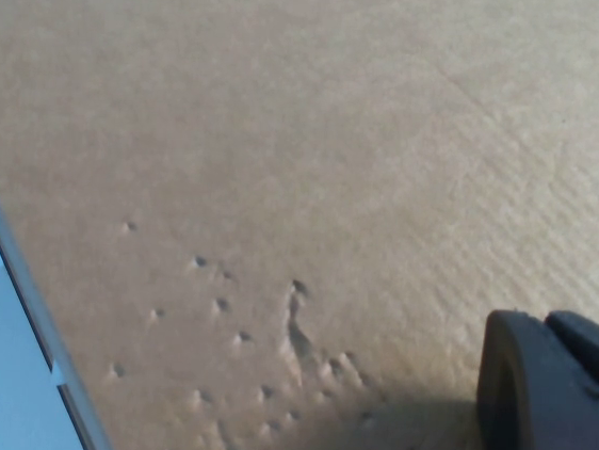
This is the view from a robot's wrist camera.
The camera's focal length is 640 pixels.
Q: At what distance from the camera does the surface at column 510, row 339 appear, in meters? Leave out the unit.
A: 0.102
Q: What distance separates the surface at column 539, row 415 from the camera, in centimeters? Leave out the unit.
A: 8.0
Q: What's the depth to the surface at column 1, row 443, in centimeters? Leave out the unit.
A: 37.2
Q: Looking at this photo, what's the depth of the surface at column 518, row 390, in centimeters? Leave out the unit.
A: 8.8
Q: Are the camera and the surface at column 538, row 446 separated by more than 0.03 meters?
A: Yes
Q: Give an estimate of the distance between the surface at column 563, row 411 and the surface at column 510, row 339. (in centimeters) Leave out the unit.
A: 2.2
